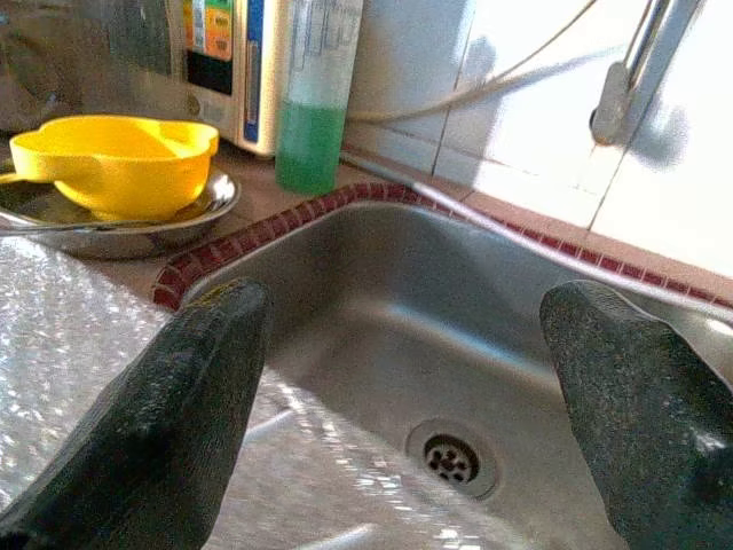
<question>Please determine whether point (x=451, y=299) is closer to the camera than the metal dish located at (x=126, y=236). (Y/N)</question>
<answer>N.</answer>
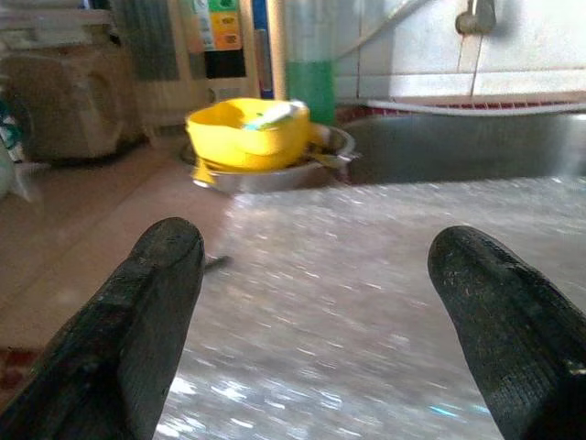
<question>Please determine whether point (x=374, y=98) is closer to the camera than the green bottle located at (x=311, y=64). (Y/N)</question>
<answer>N.</answer>
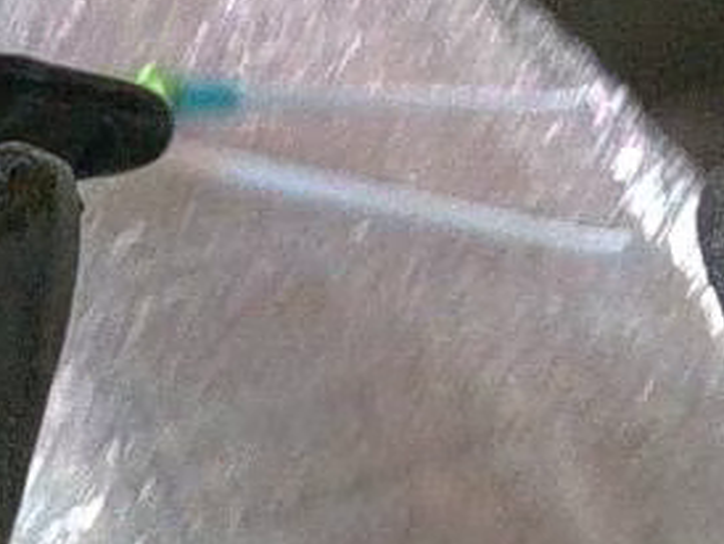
<question>Please determine whether point (x=46, y=183) is closer to the camera than point (x=331, y=384). (Y/N)</question>
<answer>Y.</answer>
